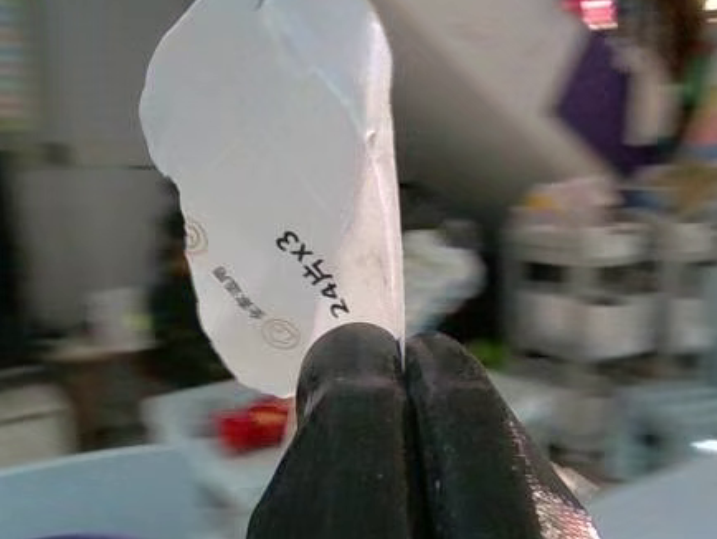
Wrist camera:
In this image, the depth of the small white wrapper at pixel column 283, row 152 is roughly 13.9 cm.
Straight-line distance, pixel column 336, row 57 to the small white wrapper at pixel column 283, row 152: 2.2 cm.
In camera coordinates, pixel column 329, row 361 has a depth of 8.9 cm.
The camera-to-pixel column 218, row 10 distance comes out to 14.1 cm.
